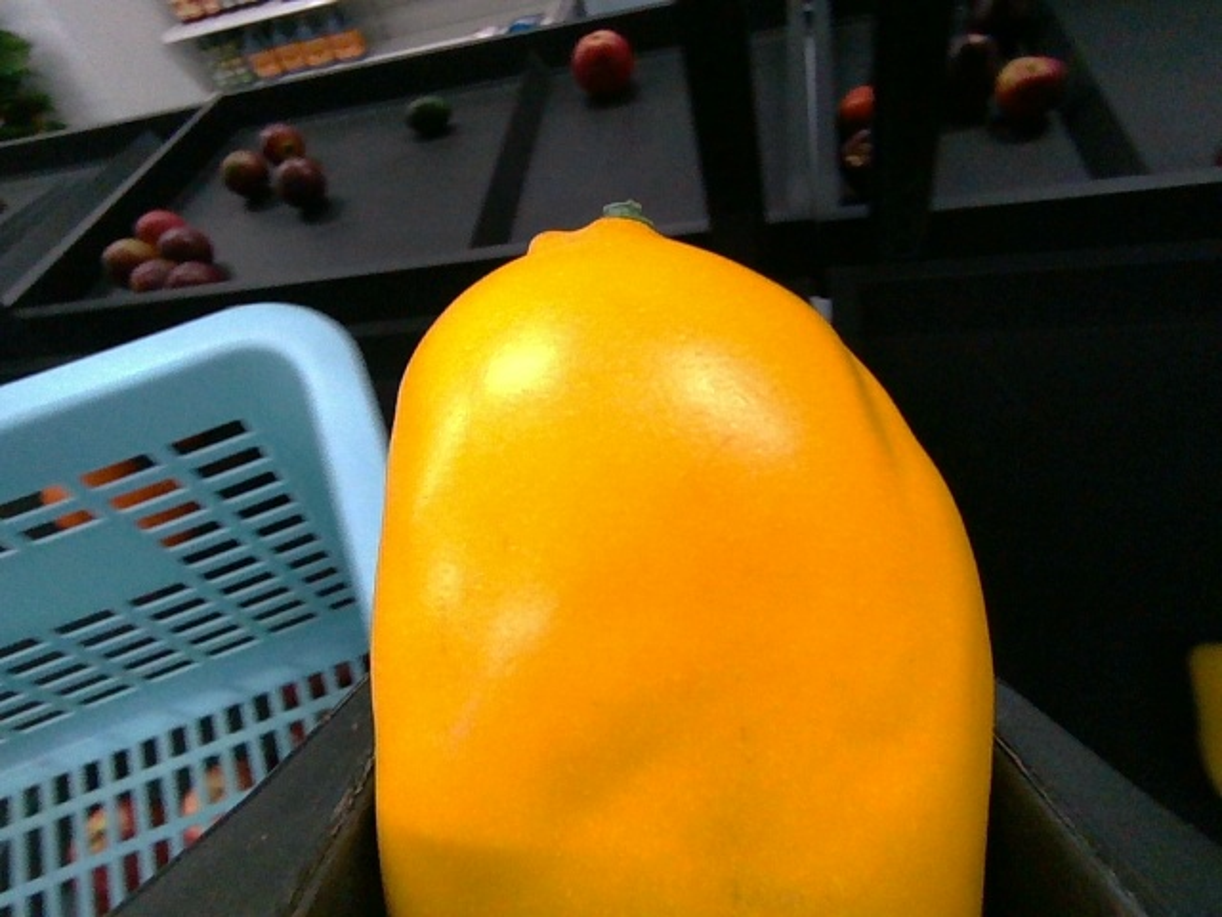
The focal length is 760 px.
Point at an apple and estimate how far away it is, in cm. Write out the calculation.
Location: (600, 62)
Edge pixels: (571, 63), (634, 63)
Size in pixels = 634 - 571 = 63 px
Actual size ≈ 9.8 cm
Depth = focal length · actual size / size in pixels = 760 · 9.8 / 63 = 118.2 cm
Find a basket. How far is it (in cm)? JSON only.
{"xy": [193, 469], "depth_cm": 25.9}
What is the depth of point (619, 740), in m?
0.062
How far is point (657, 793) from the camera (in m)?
0.062
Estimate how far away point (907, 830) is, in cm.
6.2
